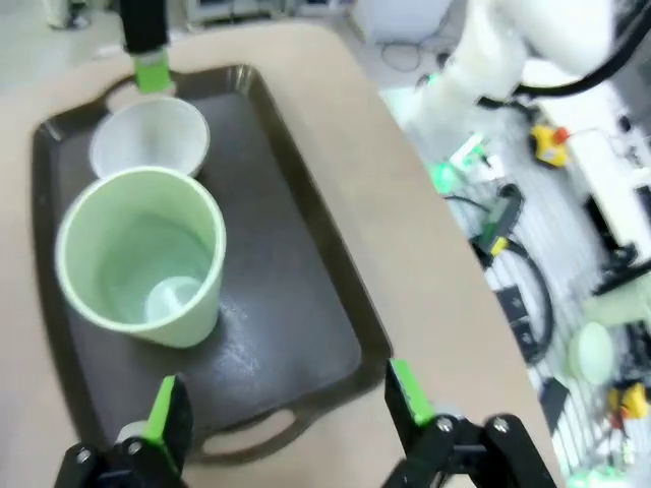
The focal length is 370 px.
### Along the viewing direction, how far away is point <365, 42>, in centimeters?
189.6 cm

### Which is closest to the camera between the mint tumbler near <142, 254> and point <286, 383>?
the mint tumbler near <142, 254>

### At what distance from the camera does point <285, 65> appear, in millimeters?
461 mm

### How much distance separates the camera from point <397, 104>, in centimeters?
66.3 cm

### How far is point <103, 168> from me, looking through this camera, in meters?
0.303 m

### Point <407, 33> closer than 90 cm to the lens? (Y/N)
N

